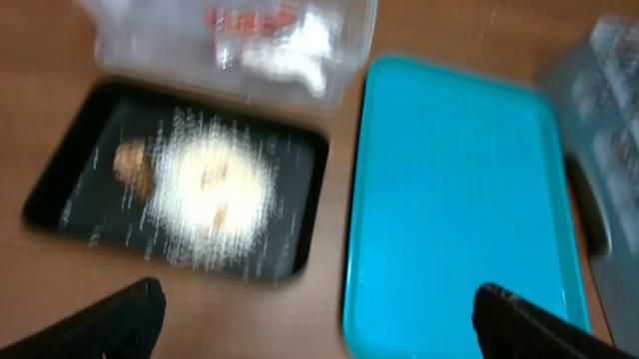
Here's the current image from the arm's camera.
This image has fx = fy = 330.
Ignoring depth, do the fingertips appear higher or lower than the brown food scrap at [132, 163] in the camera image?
lower

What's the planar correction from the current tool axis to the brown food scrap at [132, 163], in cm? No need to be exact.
left: 20, down: 6

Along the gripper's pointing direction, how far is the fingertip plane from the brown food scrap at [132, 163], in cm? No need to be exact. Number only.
25

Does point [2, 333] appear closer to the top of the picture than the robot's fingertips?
no

